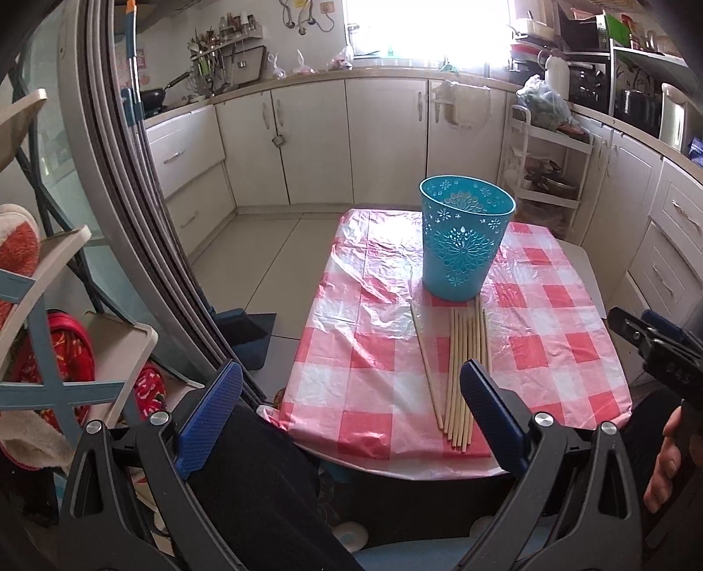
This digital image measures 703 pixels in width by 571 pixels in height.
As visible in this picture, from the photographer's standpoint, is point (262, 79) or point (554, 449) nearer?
point (554, 449)

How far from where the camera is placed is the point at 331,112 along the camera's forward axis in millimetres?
1069

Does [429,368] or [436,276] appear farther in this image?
[436,276]

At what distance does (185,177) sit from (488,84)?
1561mm

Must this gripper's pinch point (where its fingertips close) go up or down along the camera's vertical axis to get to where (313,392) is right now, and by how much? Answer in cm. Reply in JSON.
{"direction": "down", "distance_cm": 9.2}

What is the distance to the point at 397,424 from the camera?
271 mm

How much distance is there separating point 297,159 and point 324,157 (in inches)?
5.65

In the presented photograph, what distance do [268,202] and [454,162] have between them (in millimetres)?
1038

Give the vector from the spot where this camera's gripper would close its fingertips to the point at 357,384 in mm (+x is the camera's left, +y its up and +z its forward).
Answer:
(-10, -85, 181)

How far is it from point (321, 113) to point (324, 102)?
55mm

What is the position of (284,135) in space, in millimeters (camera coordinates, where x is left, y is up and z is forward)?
(324, 746, 1175)

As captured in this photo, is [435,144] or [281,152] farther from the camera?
[281,152]

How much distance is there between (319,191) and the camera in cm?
137.6

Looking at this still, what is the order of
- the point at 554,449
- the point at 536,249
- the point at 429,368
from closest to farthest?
the point at 554,449, the point at 429,368, the point at 536,249

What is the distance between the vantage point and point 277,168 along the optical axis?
1.305 m

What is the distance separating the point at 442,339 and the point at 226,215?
1.497 metres

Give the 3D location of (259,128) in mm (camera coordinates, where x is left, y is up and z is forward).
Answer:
(458, 800, 1153)

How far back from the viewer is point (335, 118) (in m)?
1.089

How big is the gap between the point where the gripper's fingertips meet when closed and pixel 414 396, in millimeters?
209

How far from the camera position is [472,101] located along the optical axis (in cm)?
80.2

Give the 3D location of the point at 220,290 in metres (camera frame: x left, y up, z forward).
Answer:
(0.553, -0.023, 1.070)

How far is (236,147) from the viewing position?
1.240m

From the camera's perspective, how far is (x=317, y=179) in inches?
52.27

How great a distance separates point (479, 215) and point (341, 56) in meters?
1.449

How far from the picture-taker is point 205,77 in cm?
122.2

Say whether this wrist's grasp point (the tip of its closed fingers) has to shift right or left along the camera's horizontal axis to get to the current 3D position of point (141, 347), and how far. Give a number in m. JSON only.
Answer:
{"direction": "left", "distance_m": 0.263}

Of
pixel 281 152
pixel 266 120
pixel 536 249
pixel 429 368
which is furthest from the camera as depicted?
pixel 281 152
